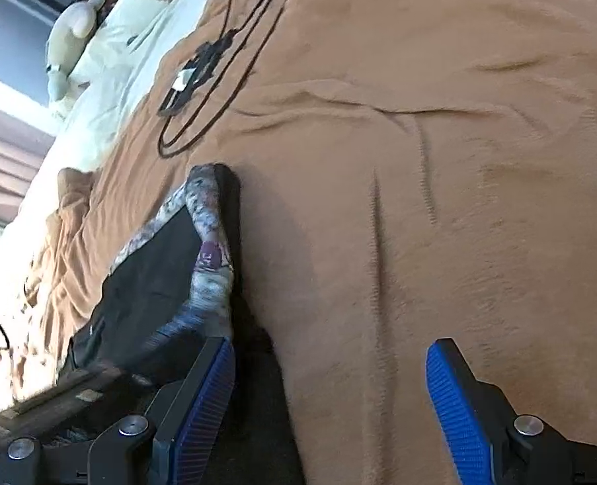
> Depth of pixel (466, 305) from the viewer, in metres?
0.16 metres
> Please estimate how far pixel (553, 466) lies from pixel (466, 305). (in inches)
4 inches
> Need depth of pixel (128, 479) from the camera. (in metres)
0.06 metres
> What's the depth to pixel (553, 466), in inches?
2 inches
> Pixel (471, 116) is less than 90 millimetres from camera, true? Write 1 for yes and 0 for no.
0
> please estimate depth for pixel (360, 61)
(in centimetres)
26 centimetres
